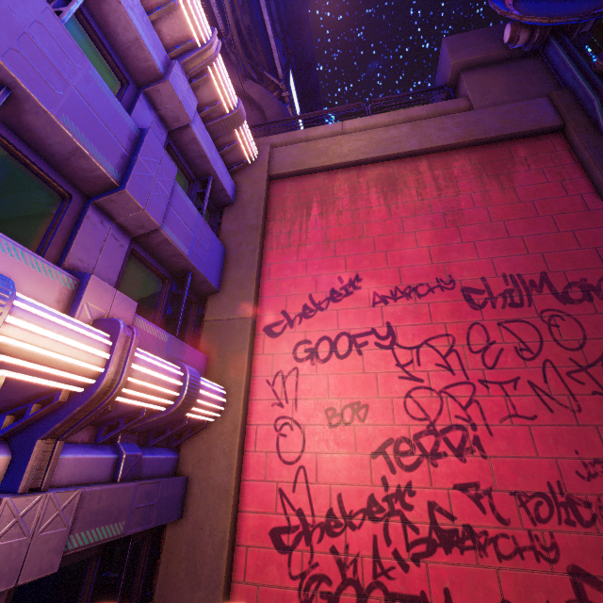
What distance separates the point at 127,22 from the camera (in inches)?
206

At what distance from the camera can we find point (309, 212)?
8.60 meters

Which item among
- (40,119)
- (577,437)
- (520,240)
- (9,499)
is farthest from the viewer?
(520,240)

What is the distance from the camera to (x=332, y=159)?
907 cm

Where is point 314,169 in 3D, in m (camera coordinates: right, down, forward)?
(0.39, -4.02, 9.15)

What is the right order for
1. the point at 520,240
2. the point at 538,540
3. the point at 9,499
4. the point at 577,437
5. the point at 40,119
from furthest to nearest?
the point at 520,240 > the point at 577,437 > the point at 538,540 > the point at 40,119 > the point at 9,499

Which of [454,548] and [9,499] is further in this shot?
[454,548]

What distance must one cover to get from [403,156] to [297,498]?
8955 mm

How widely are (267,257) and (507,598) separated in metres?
7.77

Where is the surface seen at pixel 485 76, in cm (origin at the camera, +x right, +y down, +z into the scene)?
(609, -742, 996)

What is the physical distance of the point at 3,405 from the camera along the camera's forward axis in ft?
10.4

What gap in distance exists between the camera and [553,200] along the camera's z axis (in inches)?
280

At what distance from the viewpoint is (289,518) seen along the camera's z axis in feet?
17.7

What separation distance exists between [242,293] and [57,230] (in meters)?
3.87

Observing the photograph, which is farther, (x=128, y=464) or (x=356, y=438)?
(x=356, y=438)

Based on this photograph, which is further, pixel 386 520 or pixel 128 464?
pixel 386 520

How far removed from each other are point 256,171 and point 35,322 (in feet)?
26.0

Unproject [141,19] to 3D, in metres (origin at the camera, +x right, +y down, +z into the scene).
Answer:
(-2.92, -5.15, 5.50)

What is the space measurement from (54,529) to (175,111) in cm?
726

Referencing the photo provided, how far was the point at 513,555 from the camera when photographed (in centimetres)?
457

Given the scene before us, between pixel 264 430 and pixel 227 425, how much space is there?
75cm

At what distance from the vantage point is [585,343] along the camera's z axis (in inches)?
222

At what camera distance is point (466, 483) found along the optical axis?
5.08 meters
